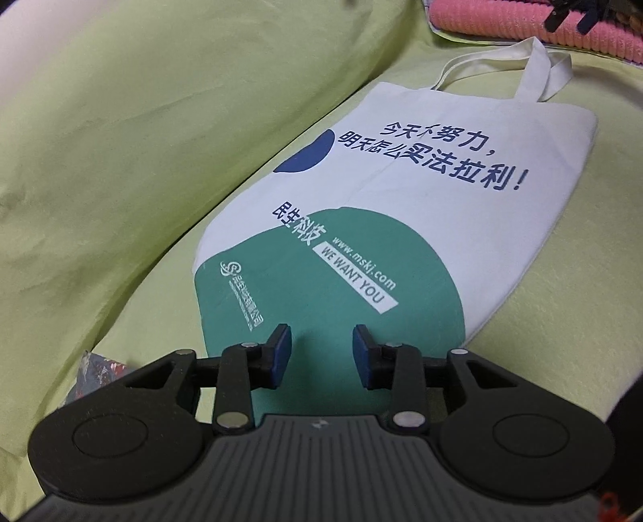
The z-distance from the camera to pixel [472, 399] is 6.4 cm.
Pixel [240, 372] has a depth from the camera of 8.2 cm.
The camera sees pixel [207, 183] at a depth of 43.8 cm.
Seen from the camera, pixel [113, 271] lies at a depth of 42.0 cm.
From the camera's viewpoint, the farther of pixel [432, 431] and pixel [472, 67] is pixel [472, 67].
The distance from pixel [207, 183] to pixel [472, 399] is 46.4 cm.
